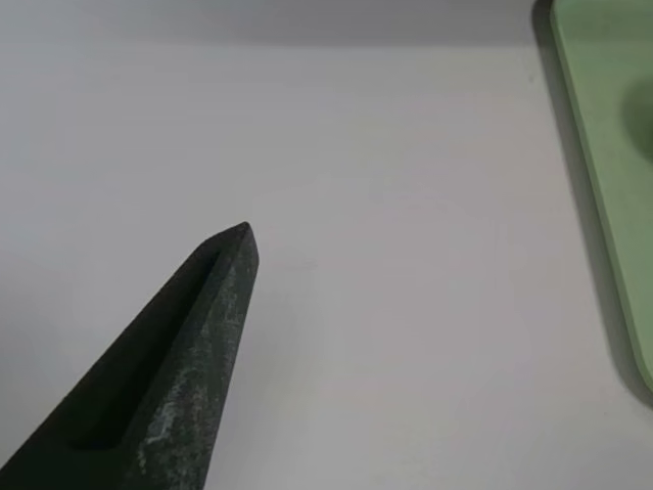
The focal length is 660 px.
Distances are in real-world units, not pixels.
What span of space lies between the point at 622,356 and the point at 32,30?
0.33 m

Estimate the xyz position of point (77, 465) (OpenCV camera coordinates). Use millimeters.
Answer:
(-27, 24, 78)

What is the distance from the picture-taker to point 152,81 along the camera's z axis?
1.135 feet

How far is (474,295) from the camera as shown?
0.30 m

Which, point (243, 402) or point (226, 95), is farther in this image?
point (226, 95)

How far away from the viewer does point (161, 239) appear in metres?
0.31

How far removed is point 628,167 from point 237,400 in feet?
0.76

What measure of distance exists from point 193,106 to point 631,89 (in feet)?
0.78

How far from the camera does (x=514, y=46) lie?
36.9cm

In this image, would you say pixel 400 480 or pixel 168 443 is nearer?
pixel 168 443

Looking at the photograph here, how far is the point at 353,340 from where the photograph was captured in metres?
0.29

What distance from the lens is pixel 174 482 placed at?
8.9 cm

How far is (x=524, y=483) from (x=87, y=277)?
8.07 inches

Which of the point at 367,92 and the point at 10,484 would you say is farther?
the point at 367,92

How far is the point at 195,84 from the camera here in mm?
346

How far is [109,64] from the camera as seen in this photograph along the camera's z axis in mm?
349

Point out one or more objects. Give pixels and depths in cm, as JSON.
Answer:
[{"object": "white tabletop", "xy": [408, 407], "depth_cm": 27.9}]

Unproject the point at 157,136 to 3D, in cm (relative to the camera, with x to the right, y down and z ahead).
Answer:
(-7.7, -5.1, 33.2)
